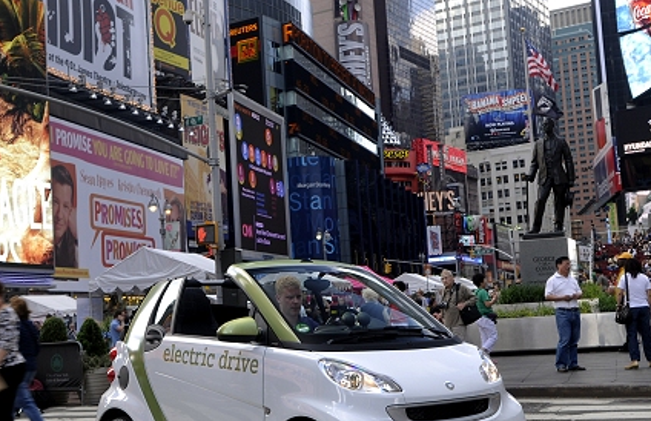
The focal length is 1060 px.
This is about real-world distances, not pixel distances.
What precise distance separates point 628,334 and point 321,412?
11066mm

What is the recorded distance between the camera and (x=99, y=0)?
181 feet

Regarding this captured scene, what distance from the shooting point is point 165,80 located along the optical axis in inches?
2760

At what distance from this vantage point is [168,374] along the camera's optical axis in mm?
7236

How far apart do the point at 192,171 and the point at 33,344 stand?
192 feet

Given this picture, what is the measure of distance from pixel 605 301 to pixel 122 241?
3290 centimetres

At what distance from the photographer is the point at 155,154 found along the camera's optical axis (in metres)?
56.8

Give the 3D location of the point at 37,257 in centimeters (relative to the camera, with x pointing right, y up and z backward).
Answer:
(-1161, -189, -4229)

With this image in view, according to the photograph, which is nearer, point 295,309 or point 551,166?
point 295,309

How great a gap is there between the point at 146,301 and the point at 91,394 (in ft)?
36.7

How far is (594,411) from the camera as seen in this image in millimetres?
11873

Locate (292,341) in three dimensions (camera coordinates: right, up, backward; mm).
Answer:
(-201, -799, -6436)

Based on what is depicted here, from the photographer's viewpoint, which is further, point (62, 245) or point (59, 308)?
point (62, 245)

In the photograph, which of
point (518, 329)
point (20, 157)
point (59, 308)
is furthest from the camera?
point (20, 157)

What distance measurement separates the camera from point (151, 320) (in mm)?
7626

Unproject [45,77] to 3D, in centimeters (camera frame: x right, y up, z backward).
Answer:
(-1199, 569, -4502)

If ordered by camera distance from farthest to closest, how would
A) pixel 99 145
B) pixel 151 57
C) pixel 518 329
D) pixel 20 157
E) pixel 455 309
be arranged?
pixel 151 57
pixel 99 145
pixel 20 157
pixel 518 329
pixel 455 309

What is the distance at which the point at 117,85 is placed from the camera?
185 feet

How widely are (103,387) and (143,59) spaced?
42616mm

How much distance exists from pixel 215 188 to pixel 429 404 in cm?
1808

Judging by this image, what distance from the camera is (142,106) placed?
58736 mm

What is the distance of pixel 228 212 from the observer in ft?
255
